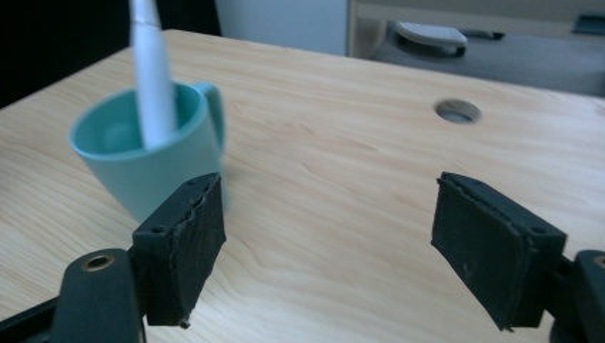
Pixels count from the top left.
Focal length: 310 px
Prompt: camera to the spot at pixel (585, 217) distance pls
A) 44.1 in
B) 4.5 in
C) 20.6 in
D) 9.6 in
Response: D

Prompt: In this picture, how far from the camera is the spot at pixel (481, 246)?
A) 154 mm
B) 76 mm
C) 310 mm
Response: B

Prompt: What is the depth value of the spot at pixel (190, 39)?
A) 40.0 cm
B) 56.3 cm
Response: B

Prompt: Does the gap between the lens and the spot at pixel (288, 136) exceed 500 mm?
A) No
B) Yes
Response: A

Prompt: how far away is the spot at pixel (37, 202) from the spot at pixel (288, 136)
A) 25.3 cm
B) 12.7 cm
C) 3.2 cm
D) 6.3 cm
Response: A

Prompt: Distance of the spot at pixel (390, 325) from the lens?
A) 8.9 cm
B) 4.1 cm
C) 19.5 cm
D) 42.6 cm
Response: C

